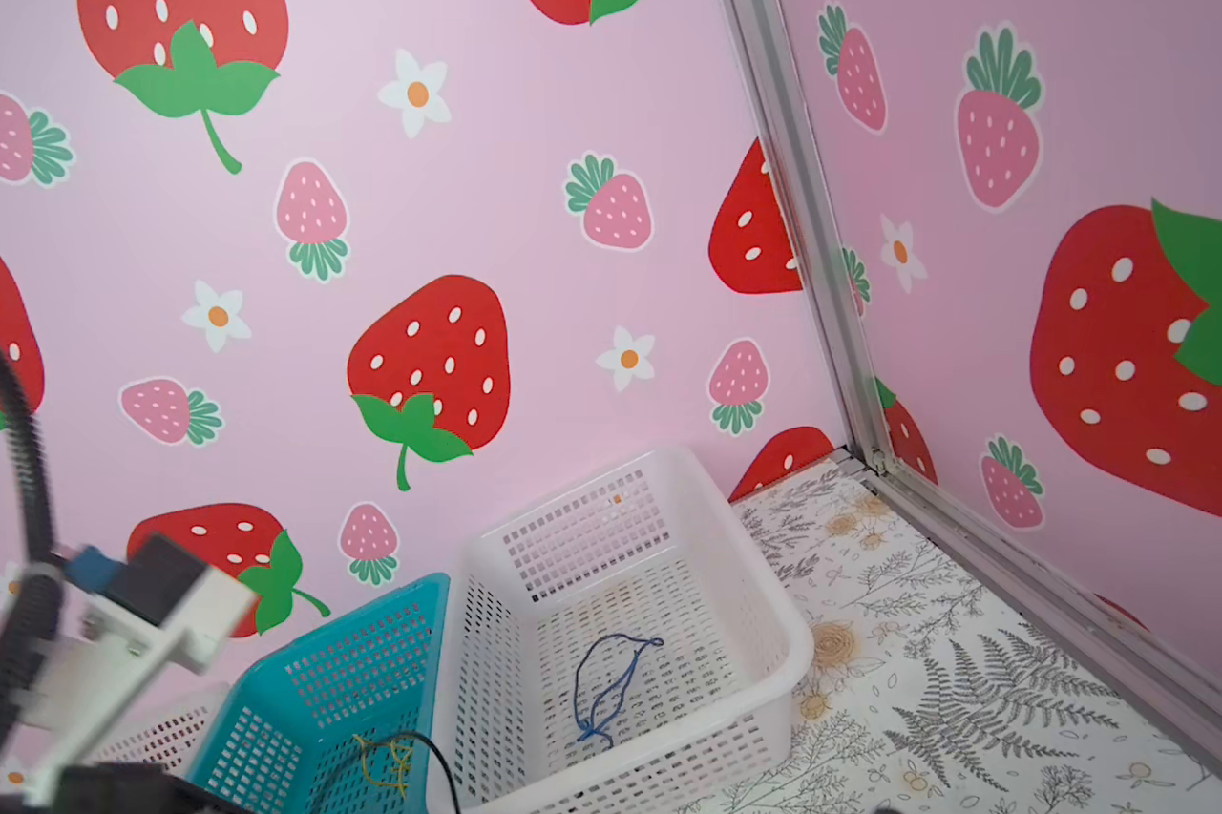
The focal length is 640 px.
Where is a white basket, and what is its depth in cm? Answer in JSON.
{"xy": [635, 557], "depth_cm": 68.6}
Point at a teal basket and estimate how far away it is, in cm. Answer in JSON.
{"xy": [348, 680], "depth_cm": 69.0}
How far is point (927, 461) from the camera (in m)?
0.635
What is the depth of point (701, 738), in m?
0.359
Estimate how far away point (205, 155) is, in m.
0.577
